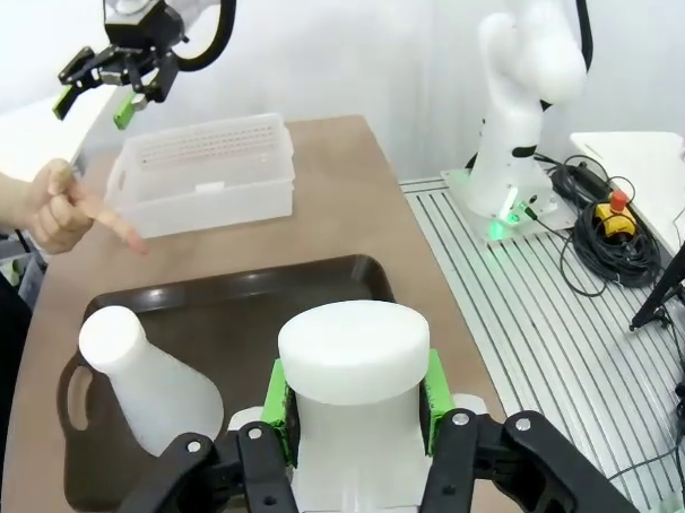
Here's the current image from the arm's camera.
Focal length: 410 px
Prompt: I'm wondering how far the point at (x=98, y=376) is from the point at (x=432, y=267). (in centimeters)
Response: about 44.8 cm

Prompt: I'm wondering how far the point at (x=573, y=138) is from the point at (x=426, y=124). (in centimeters)
Response: about 63.8 cm

Prompt: I'm wondering how far the point at (x=527, y=205) is from the point at (x=116, y=463). (in centimeters)
Response: about 90.6 cm

Prompt: Looking at this photo, what's the depth of the point at (x=98, y=376), in centimeters?
Response: about 40.9 cm

